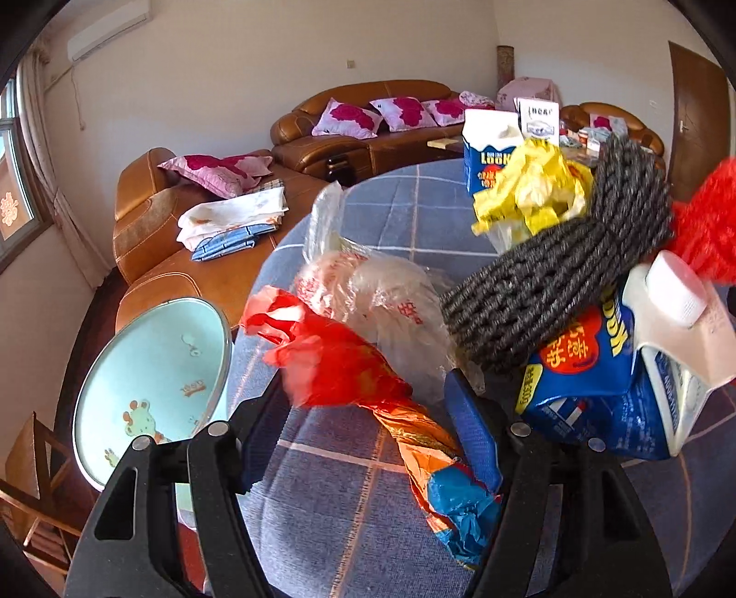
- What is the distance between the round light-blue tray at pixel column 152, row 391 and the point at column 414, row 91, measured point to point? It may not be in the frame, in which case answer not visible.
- Approximately 297.3cm.
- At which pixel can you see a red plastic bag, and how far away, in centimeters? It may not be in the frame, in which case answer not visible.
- column 331, row 354, 9.8cm
